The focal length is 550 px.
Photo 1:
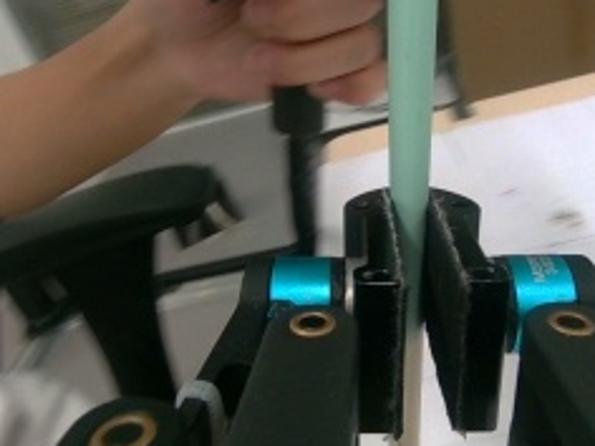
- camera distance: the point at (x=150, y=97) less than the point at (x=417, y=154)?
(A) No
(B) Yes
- A
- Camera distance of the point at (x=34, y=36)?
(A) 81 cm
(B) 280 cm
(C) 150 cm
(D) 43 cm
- B
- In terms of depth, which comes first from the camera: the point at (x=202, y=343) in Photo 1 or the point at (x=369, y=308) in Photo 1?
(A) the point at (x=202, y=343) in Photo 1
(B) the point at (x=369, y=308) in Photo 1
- B
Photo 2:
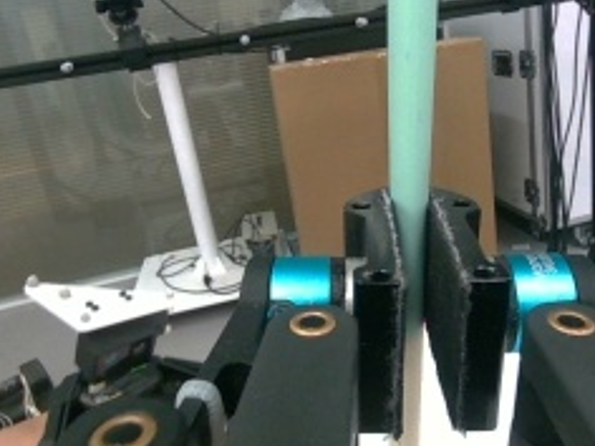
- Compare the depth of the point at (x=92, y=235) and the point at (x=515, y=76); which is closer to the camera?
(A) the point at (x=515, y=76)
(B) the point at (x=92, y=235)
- A
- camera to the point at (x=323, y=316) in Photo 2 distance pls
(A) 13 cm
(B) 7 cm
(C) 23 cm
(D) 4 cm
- B
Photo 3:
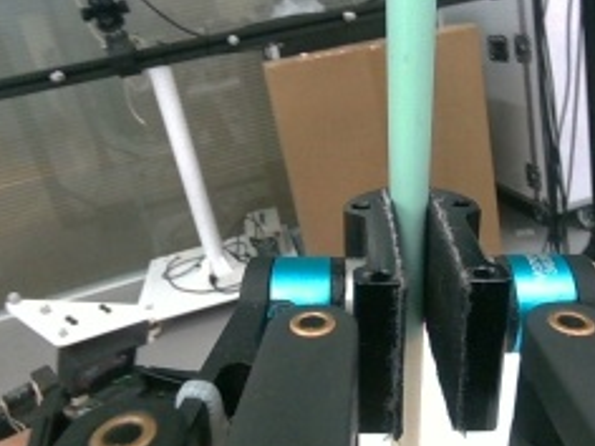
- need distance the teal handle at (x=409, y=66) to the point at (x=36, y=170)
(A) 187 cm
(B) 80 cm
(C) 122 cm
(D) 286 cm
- D
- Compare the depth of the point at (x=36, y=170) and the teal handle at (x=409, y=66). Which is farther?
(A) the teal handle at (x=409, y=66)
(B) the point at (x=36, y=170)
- B
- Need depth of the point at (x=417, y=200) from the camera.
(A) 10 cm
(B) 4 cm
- A
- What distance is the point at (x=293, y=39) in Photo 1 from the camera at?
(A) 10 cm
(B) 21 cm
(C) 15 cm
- B
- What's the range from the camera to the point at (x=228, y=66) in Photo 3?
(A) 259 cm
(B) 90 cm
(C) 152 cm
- A
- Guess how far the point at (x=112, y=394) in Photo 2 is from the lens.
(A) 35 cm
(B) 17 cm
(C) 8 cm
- A
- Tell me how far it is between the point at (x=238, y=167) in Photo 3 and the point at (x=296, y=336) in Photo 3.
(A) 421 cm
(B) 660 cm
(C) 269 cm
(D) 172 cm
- C
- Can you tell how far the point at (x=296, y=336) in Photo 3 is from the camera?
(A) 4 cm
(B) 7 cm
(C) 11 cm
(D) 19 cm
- B
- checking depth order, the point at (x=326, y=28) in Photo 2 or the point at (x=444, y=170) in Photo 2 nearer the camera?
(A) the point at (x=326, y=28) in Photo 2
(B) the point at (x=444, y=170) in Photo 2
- A
